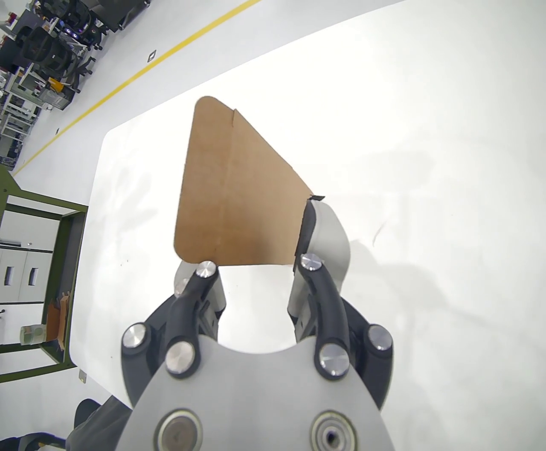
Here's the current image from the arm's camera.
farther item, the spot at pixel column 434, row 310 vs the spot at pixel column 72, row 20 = The spot at pixel column 72, row 20
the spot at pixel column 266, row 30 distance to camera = 1068mm
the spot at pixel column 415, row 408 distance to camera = 159mm
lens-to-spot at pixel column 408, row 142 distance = 211mm
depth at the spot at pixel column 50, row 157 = 2419mm
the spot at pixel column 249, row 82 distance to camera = 350mm
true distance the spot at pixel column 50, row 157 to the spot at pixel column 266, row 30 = 3099mm
